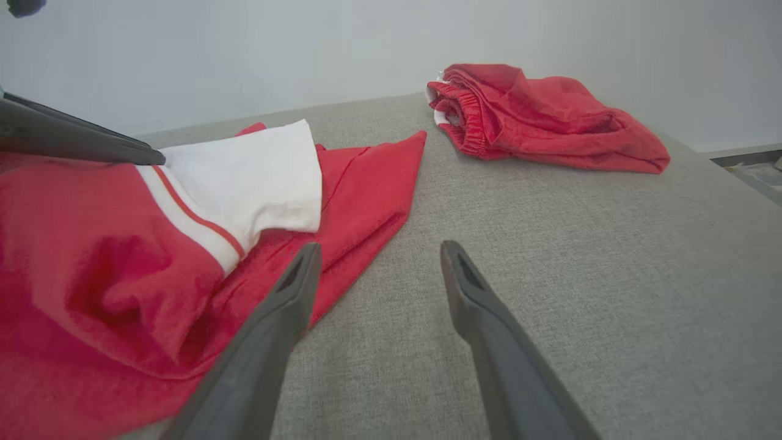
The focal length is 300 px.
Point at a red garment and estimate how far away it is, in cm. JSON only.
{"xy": [509, 115], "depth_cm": 21.1}
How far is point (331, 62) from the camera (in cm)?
49.2
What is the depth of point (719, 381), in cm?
11.7
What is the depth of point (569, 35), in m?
0.498
